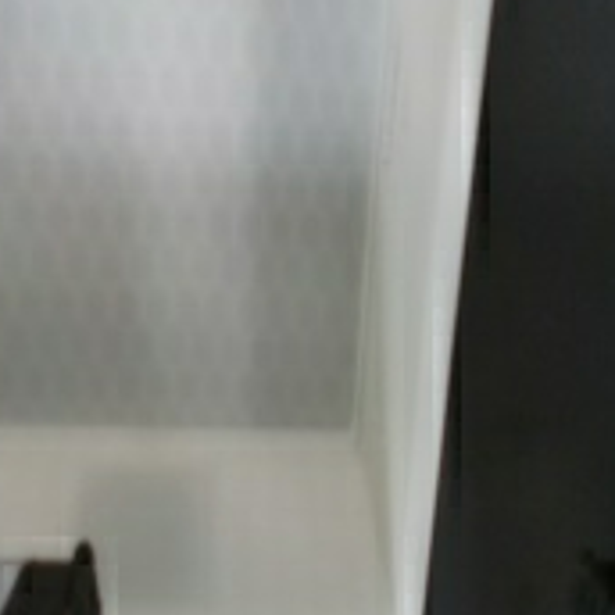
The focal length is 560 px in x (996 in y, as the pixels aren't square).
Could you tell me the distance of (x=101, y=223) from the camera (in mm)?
121

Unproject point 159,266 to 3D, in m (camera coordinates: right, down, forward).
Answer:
(-0.033, -0.005, 0.125)

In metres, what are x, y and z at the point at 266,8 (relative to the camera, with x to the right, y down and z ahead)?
(-0.008, -0.034, 0.115)

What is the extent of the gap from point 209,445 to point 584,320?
0.311 feet

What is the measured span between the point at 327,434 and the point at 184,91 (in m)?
0.057

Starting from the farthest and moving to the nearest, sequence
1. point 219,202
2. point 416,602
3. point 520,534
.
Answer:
point 520,534 → point 219,202 → point 416,602

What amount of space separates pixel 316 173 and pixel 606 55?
0.220 feet

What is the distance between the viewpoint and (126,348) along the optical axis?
0.128 meters

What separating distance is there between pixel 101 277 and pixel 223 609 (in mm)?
50

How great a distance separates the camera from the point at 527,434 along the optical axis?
0.490 feet

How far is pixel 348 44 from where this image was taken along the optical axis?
0.118 metres

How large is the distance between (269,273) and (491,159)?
0.053 meters

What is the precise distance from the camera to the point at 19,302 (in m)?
0.123

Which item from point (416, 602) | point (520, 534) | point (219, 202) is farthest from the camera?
point (520, 534)

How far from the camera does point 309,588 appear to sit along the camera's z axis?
10.9cm

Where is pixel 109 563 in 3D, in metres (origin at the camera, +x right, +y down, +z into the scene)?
(-0.039, 0.028, 0.110)

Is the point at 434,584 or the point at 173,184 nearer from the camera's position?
the point at 173,184

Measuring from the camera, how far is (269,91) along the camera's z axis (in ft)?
0.390

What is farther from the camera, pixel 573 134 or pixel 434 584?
pixel 434 584

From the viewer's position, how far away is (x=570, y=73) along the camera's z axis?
129 mm

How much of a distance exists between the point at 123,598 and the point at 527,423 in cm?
10.2

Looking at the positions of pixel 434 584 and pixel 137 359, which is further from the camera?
pixel 434 584

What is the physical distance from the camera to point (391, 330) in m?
0.118
